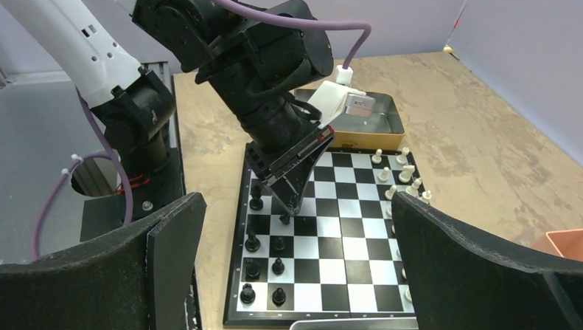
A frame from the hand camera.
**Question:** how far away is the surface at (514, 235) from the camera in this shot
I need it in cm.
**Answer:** I'd estimate 46.4 cm.

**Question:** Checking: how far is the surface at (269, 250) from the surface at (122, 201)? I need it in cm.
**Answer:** Looks like 21.6 cm.

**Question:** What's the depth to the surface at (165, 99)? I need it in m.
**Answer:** Estimated at 0.418 m.

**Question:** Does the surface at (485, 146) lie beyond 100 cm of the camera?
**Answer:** nope

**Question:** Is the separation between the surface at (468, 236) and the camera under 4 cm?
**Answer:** nope

